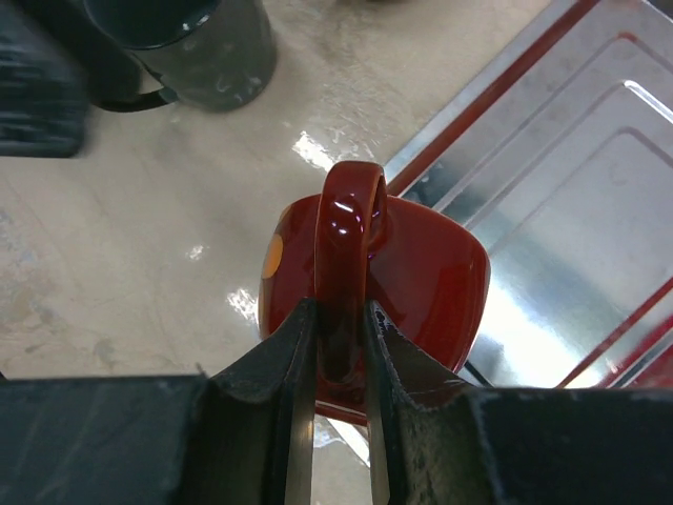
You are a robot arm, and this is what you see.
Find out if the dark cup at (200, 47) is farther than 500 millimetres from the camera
no
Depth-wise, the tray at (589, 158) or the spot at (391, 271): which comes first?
spot at (391, 271)
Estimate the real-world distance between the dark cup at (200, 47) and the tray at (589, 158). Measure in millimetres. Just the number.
239
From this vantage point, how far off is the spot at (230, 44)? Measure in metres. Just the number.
0.232
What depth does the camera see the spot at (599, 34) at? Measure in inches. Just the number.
10.3
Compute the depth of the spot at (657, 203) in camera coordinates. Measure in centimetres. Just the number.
24.9
